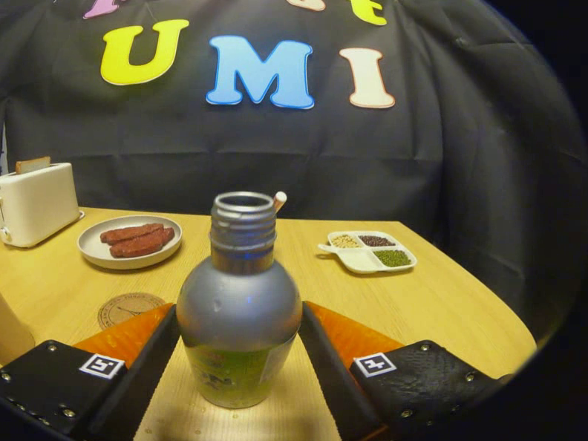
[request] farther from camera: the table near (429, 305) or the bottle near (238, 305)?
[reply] The table.
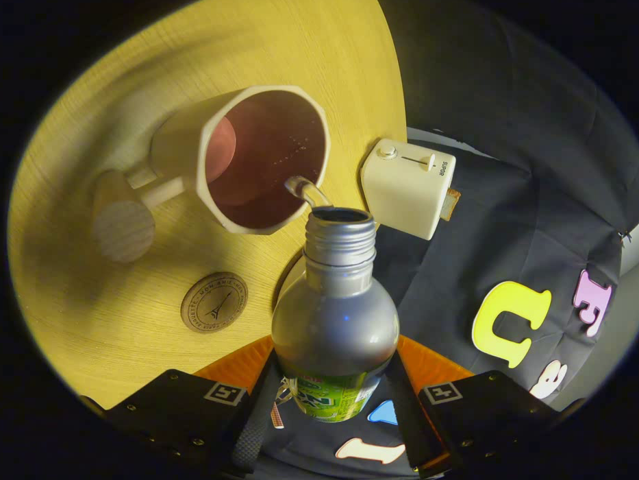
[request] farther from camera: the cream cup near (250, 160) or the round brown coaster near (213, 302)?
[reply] The round brown coaster.
